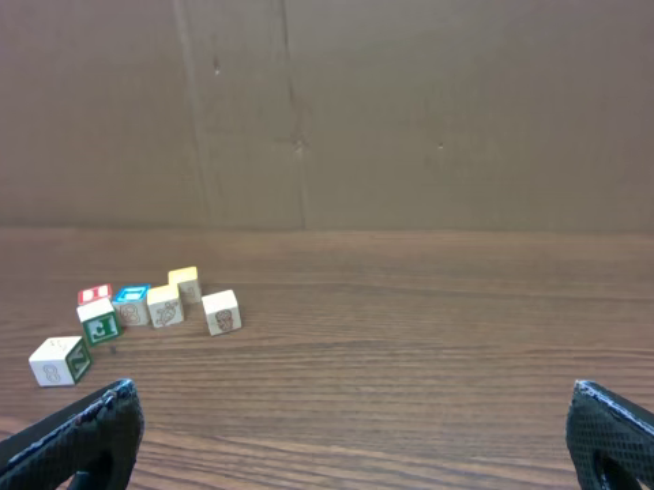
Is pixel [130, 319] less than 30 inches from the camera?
Yes.
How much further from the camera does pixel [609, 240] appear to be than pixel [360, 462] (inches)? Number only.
10.2
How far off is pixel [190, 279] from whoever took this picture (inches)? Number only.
19.0
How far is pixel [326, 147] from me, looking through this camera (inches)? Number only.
23.7
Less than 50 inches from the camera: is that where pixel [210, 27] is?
Yes.
